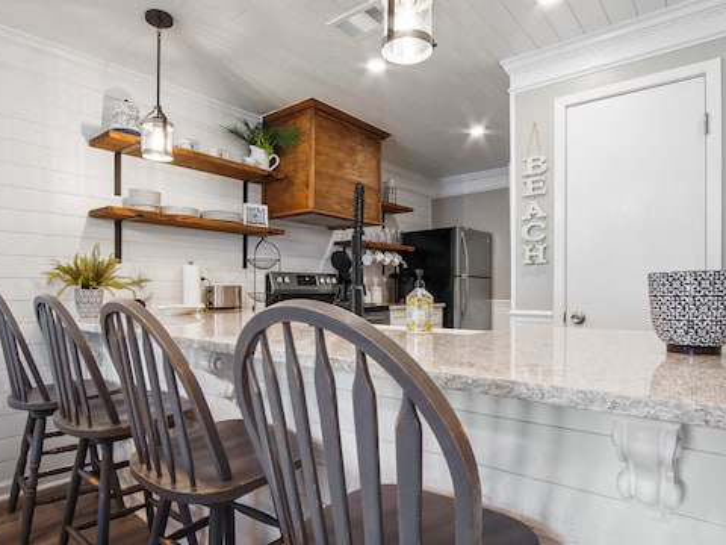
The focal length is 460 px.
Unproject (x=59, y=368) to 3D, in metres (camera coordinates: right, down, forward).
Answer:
(-0.94, 0.30, 1.45)

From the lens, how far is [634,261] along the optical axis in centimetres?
247

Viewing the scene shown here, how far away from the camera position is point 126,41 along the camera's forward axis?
256cm

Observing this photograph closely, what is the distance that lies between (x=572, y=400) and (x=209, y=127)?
10.7 feet

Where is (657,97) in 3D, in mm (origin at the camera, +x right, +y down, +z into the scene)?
(1546, -918, 2433)

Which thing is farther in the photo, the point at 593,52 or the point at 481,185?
the point at 481,185

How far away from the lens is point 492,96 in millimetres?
3274

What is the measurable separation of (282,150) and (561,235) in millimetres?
2092

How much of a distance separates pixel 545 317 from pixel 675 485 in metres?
2.07

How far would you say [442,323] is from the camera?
15.6ft

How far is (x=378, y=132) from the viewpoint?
3.94 metres

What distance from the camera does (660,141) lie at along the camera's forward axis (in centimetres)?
242

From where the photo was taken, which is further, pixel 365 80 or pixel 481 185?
pixel 481 185

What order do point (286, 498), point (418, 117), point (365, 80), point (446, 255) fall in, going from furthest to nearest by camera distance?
point (446, 255) > point (418, 117) > point (365, 80) > point (286, 498)

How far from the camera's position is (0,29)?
2.41m

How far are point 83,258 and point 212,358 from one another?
149 centimetres

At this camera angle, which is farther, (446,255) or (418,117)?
(446,255)

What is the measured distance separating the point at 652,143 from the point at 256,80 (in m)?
2.37

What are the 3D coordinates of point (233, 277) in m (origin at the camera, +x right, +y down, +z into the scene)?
(-0.96, 0.04, 3.46)

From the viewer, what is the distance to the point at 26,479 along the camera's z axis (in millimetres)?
2050

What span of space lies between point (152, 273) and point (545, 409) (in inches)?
106

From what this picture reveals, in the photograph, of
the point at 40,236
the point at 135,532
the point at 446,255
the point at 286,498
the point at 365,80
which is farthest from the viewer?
the point at 446,255

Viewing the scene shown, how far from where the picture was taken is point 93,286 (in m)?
2.38
